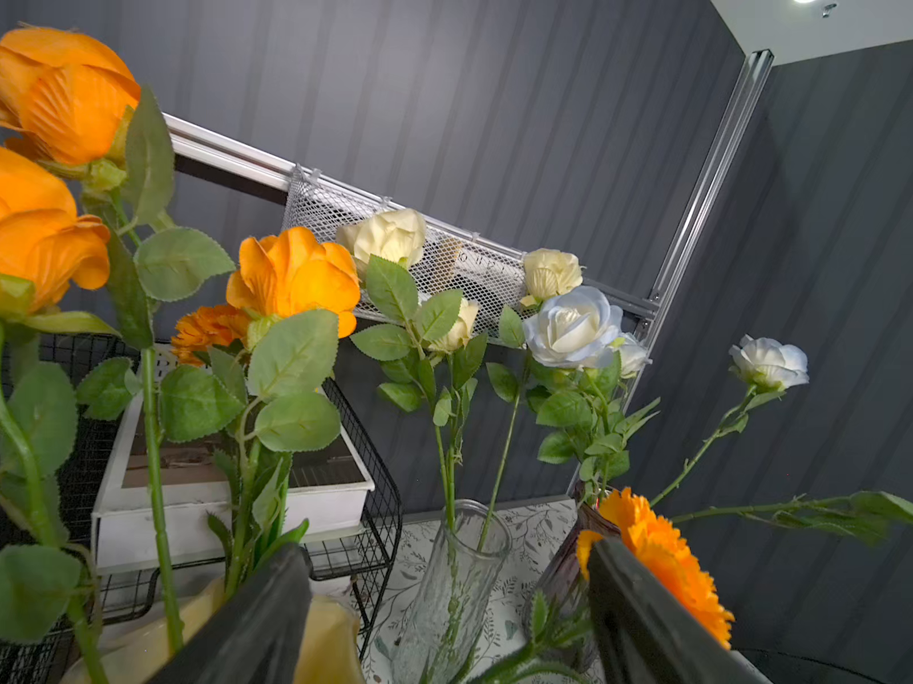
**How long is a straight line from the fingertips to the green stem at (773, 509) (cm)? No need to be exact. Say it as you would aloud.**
Forty-three centimetres.

